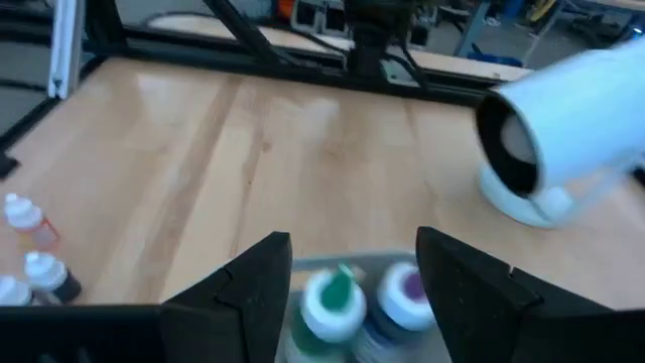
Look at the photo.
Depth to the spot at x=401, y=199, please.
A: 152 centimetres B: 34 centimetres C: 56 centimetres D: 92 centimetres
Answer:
B: 34 centimetres
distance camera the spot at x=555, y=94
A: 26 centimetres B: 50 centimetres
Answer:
A: 26 centimetres
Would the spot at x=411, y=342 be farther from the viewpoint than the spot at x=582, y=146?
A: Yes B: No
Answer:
B: No
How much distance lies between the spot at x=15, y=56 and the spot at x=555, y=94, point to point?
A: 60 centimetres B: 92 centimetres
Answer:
A: 60 centimetres
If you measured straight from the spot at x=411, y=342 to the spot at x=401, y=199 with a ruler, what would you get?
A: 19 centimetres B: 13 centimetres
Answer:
A: 19 centimetres
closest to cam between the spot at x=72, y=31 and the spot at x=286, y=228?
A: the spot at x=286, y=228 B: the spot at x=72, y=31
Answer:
A: the spot at x=286, y=228
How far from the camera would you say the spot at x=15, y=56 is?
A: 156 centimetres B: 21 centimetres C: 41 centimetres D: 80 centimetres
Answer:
C: 41 centimetres
